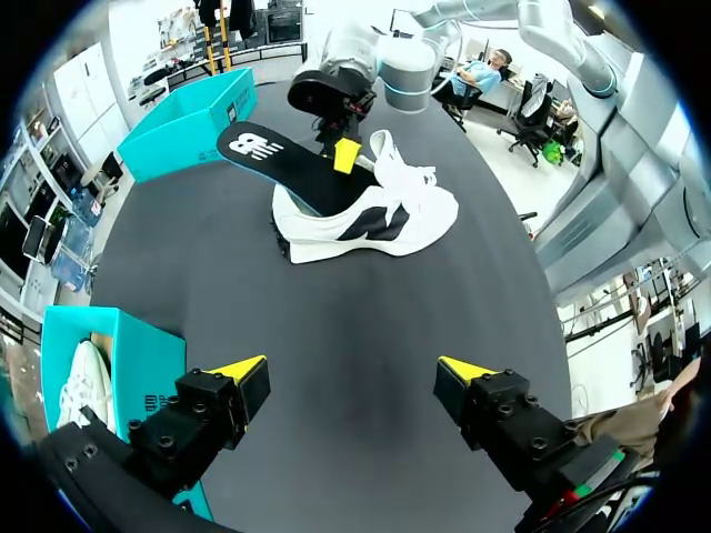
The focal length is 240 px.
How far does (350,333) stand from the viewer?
0.297m

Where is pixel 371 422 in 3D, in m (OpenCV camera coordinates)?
(0.022, 0.186, 0.248)

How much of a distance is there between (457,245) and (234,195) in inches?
16.22

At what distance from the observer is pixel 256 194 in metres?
0.387

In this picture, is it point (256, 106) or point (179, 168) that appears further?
point (256, 106)

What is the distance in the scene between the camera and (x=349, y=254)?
34.8 cm

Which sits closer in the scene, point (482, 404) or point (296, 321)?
point (482, 404)

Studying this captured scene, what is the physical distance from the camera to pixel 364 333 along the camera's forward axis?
0.299m

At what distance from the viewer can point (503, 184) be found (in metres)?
1.702

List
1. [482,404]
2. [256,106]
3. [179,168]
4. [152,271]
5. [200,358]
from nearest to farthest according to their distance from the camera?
[482,404]
[200,358]
[152,271]
[179,168]
[256,106]

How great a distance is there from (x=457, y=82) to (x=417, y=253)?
222.7cm

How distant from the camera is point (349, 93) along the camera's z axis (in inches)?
9.55

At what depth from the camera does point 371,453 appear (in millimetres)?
229

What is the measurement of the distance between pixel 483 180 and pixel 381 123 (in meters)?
0.306

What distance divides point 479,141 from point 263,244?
266.2cm

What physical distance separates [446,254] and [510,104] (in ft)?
14.330

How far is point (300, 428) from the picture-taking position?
23.7 centimetres

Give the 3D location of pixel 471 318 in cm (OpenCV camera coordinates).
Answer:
(17.8, 6.9, 31.9)

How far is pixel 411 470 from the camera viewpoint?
219mm

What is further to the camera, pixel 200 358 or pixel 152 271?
pixel 152 271

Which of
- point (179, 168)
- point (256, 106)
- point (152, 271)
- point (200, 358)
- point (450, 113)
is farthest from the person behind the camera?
point (450, 113)

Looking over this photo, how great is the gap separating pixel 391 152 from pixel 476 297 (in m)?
0.249

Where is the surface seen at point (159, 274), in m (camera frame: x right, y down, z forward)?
(-0.333, 0.004, 0.301)
